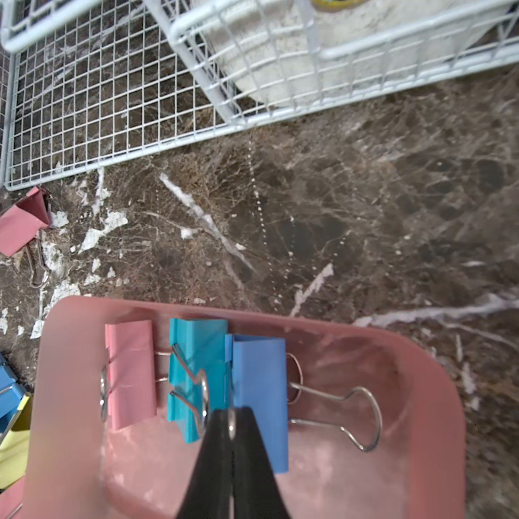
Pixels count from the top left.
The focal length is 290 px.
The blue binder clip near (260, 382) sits 3.4 cm from the gripper's fingertips.
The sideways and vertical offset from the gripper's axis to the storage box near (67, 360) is 9.3 cm to the left and 3.5 cm down.
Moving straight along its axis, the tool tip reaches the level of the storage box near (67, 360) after 6.2 cm.
